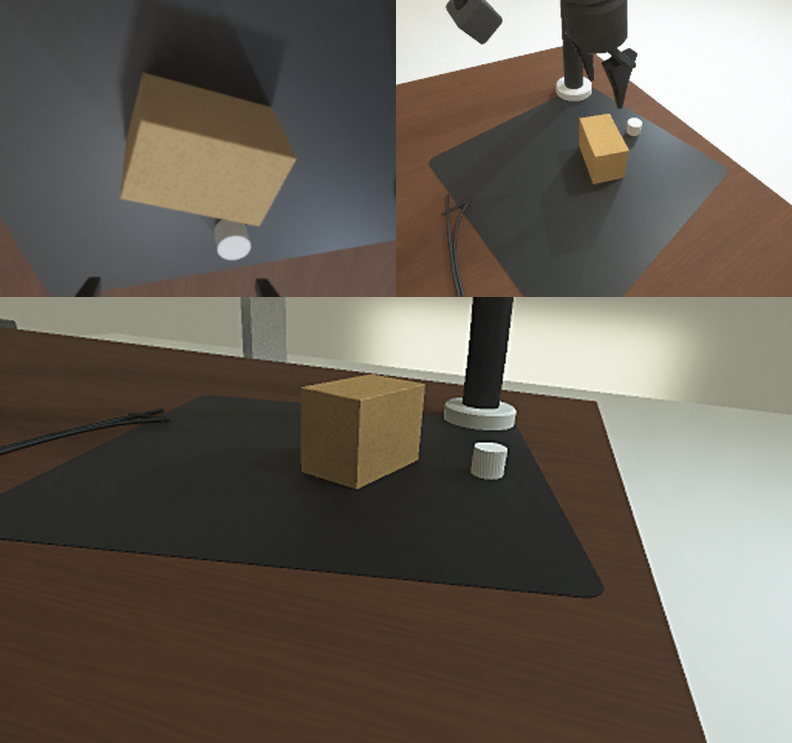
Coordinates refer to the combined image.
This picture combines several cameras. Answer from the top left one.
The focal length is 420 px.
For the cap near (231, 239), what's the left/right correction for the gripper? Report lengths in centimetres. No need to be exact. 5cm to the right
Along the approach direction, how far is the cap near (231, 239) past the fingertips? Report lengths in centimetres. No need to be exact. Approximately 18cm
